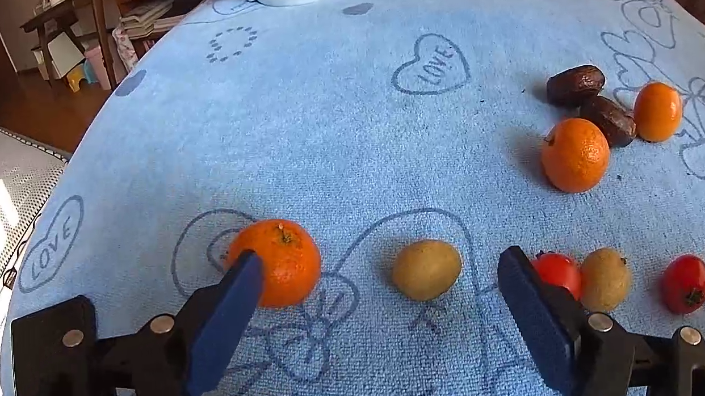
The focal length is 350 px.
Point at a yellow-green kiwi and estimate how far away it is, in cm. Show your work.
Pixel: (426, 270)
Edges: (400, 293), (450, 243)
Size in the image = sqrt((450 - 400)^2 + (293 - 243)^2) = 71 px
Physical size ≈ 2.8 cm
Depth = focal length * physical size / size in the image = 350 * 2.8 / 71 = 13.8 cm
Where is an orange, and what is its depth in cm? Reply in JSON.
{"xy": [280, 261], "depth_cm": 12.4}
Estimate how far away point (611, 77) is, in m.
0.246
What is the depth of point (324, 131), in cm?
21.4
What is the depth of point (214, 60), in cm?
28.0
